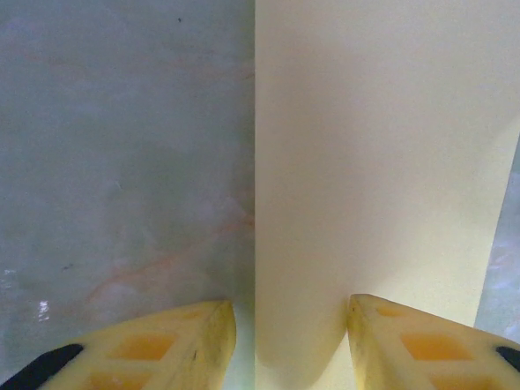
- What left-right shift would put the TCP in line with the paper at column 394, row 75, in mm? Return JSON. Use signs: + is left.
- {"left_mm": -28}
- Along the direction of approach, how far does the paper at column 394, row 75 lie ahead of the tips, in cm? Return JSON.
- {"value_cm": 2.3}
